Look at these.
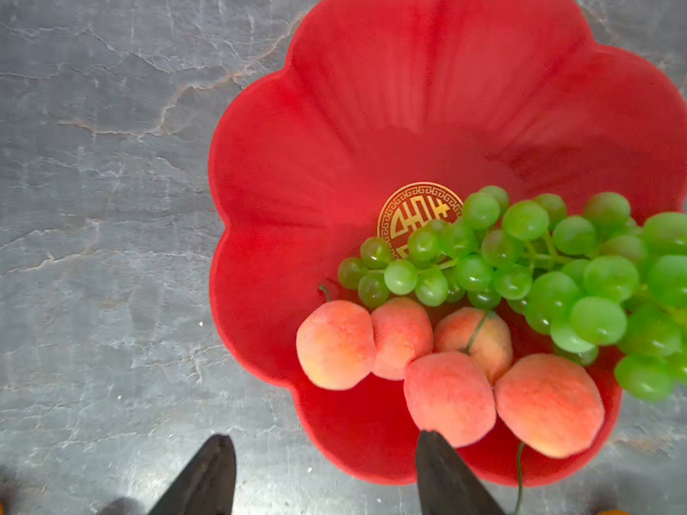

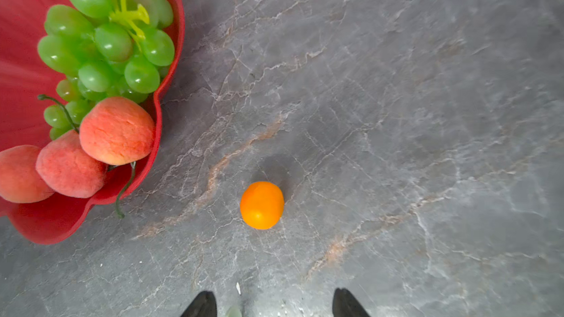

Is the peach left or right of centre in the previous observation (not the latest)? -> right
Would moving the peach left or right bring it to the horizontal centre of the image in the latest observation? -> right
